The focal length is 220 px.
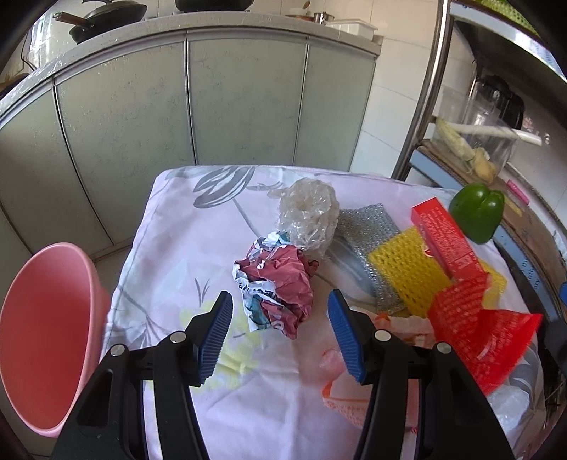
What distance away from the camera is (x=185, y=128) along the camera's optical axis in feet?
1.811

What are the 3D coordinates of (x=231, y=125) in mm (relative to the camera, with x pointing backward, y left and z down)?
(-629, 163, -373)

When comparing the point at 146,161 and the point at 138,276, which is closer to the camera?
the point at 138,276

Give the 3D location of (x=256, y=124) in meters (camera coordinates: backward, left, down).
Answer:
(-0.669, 0.087, -0.398)

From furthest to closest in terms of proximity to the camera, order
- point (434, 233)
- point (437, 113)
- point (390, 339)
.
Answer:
point (437, 113), point (434, 233), point (390, 339)

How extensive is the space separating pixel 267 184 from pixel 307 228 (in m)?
0.133

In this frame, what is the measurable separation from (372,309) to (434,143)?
45.3 centimetres

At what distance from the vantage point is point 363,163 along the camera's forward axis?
1.010m

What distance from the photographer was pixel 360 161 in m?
1.018

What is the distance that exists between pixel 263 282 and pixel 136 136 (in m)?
0.628

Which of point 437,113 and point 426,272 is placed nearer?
point 426,272

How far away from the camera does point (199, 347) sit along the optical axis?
2.83 inches

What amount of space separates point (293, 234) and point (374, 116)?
980mm

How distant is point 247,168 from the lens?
26.2cm

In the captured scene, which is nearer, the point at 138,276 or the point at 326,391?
the point at 326,391

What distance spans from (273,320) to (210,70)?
25.88 inches

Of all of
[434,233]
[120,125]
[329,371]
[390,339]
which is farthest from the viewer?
[120,125]

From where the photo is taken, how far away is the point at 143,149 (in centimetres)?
51.9

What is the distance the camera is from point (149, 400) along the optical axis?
0.100m

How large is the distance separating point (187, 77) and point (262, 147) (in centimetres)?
38.0

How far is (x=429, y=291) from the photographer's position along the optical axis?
150mm

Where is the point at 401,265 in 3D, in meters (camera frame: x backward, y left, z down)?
(-0.168, -0.103, 0.022)

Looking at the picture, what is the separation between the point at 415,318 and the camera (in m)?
0.136
